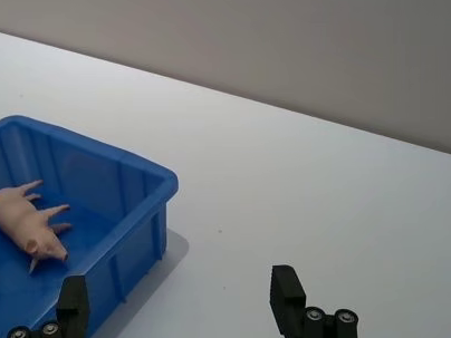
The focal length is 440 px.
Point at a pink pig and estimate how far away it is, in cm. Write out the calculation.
Pixel: (13, 212)
Edge pixels: (12, 239), (57, 206)
Span in pixels = √((57 - 12)² + (239 - 206)²) = 56 px
Actual span ≈ 4.3 cm
Depth = focal length · actual span / span in pixels = 440 · 4.3 / 56 = 33.8 cm
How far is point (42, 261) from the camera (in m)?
0.342
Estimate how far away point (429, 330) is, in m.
0.287
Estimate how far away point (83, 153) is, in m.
0.352
